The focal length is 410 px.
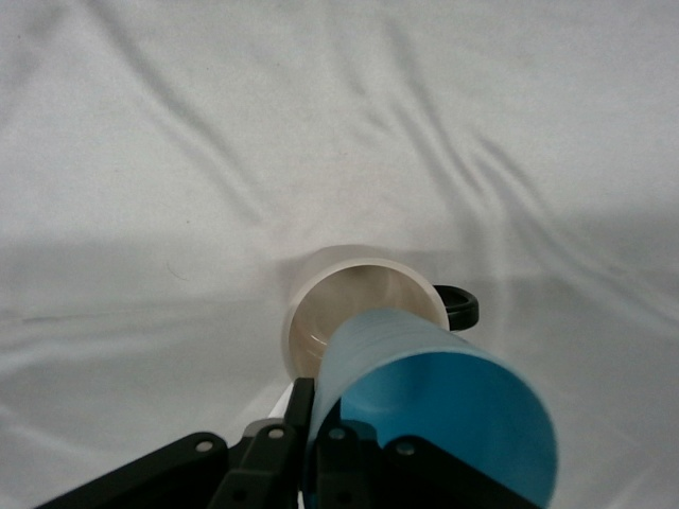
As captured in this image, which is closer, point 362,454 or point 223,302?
point 362,454

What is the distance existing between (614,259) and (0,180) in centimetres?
45.7

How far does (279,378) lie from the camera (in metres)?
0.317

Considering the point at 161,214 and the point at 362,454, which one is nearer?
the point at 362,454

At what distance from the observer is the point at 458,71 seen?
11.58 inches

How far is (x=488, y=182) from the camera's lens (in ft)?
1.018

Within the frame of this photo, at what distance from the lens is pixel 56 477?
12.18 inches

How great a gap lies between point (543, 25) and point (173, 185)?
28.9 centimetres

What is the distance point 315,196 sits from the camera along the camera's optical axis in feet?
0.977

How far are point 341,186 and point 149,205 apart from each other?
0.445 feet

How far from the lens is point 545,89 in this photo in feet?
0.995

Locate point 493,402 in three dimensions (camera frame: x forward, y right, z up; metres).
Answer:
(0.172, 0.063, -0.060)

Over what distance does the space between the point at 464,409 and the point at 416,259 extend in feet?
0.476

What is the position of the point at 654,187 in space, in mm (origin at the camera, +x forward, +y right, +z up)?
(326, 249, 58)

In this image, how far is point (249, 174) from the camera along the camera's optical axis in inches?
11.42

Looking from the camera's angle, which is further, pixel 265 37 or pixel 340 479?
pixel 265 37

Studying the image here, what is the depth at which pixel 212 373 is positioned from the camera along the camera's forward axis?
1.019ft
